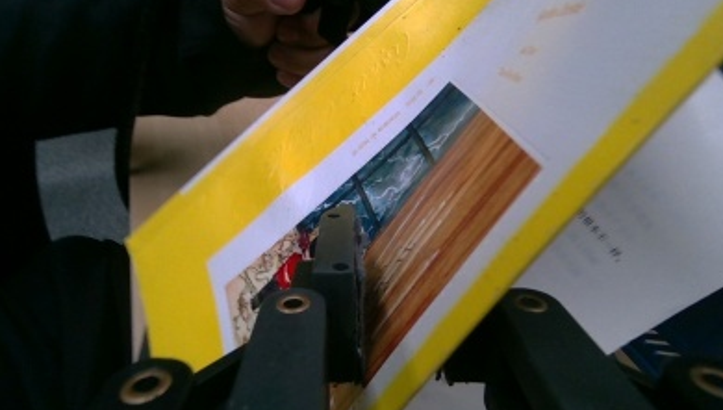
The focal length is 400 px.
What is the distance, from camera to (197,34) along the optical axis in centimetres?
25.0

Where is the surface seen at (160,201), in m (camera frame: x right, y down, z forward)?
(-0.157, -0.003, 0.310)

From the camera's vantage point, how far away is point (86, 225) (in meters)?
1.143

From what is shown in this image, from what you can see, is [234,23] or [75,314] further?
[75,314]

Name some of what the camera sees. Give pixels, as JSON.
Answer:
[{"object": "book", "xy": [399, 173]}]

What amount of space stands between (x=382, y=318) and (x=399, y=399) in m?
0.017

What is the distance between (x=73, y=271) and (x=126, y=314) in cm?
6.5

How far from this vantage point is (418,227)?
9.1 cm

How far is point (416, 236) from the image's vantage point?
0.293ft

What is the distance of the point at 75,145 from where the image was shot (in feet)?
4.731

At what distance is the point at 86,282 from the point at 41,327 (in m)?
0.042

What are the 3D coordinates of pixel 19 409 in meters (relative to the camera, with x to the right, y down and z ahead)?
(-0.200, 0.119, 0.230)

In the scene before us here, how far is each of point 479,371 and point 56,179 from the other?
5.267 feet

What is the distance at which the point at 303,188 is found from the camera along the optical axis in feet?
0.482

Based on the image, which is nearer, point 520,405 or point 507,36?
point 520,405

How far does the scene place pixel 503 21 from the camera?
12.7 cm

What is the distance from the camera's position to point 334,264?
0.075 meters

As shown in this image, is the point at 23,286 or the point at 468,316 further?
the point at 23,286
